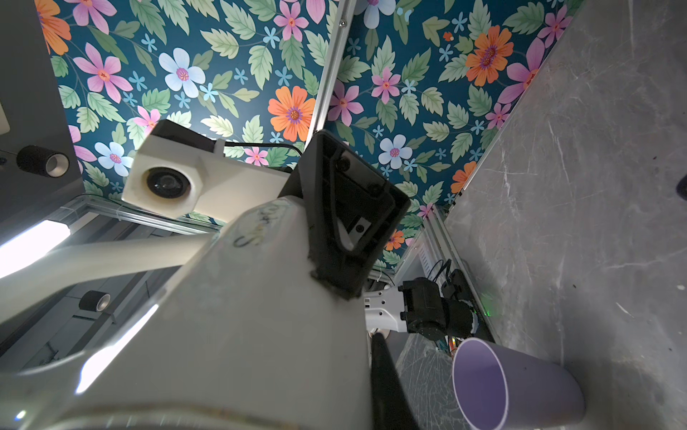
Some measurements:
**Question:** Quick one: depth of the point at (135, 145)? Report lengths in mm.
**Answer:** 598 millimetres

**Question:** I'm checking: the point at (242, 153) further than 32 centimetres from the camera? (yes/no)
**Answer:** yes

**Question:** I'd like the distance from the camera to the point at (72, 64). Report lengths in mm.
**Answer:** 506 millimetres

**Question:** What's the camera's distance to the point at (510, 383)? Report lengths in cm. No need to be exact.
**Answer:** 25 centimetres

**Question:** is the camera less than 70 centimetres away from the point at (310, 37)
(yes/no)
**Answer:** yes

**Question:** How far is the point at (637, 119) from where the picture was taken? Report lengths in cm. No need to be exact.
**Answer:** 30 centimetres

